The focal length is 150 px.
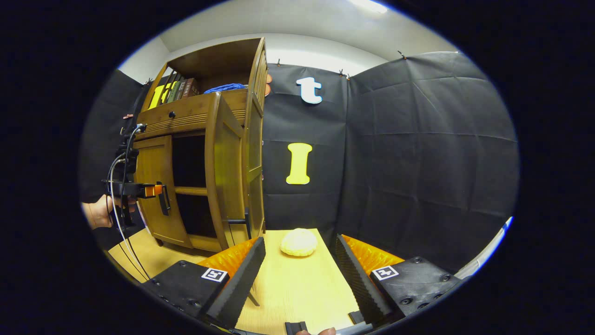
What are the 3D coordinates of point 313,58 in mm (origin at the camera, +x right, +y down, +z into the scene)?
(133, -1132, 964)

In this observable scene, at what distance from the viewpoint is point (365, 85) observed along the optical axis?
850 mm

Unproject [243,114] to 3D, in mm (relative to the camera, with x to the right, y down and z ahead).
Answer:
(-164, -192, 392)

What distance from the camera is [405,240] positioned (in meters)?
0.57

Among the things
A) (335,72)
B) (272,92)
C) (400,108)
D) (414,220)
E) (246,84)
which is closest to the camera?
(414,220)

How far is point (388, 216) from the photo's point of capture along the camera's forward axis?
0.71 metres

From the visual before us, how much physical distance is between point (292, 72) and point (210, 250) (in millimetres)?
1386

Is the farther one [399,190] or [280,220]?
[280,220]

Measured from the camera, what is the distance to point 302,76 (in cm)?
94.3

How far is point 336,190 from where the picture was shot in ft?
3.62

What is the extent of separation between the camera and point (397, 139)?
0.67 meters

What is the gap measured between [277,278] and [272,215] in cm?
59.6

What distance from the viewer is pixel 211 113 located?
139 mm

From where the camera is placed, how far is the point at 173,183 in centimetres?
39.9

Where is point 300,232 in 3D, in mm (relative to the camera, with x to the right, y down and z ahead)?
(9, 326, 640)

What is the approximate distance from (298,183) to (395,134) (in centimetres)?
71.8

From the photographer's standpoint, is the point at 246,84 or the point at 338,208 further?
the point at 338,208

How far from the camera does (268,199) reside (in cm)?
98.0

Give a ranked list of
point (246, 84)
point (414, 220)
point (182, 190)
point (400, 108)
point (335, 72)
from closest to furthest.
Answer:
point (182, 190) → point (414, 220) → point (400, 108) → point (246, 84) → point (335, 72)

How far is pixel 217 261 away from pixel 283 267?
56.3cm

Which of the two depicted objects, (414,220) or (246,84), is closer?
(414,220)

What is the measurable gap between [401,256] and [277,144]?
110.0cm

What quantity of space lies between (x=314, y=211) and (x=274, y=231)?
371 mm
